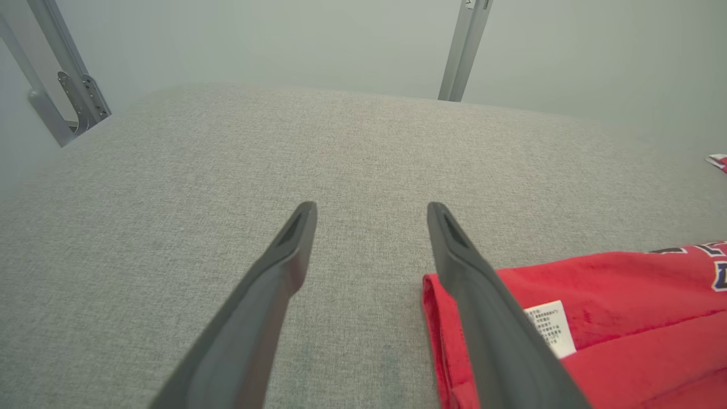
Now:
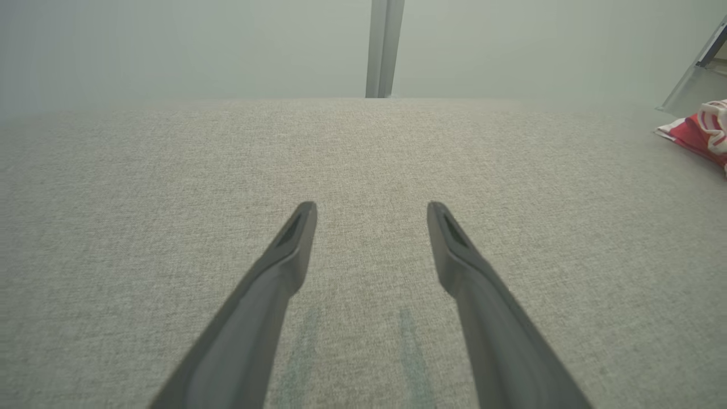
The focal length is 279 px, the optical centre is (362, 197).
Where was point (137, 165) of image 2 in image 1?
[287, 125]
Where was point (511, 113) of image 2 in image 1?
[570, 126]
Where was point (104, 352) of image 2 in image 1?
[287, 218]
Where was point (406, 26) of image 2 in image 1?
[485, 42]
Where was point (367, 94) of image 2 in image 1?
[438, 98]
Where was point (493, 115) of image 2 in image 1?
[553, 126]
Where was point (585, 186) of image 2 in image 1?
[621, 187]
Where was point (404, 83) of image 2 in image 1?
[475, 93]
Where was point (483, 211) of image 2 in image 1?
[530, 188]
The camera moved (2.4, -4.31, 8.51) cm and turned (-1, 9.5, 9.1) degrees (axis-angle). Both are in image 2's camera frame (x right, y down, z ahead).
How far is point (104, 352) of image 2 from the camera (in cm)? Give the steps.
Match in image 1: (287, 218)
Lens distortion: too large to triangulate
Estimated depth ≈ 11.5 cm
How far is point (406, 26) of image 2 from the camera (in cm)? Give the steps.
Match in image 1: (485, 42)
Lens distortion: small
With the camera's turn undone = (485, 42) rotated by (1, -9.5, -9.1) degrees = (409, 30)
Disparity in y = 30 - 26 = 4 px, too small to triangulate
Estimated depth ≈ 59.5 cm
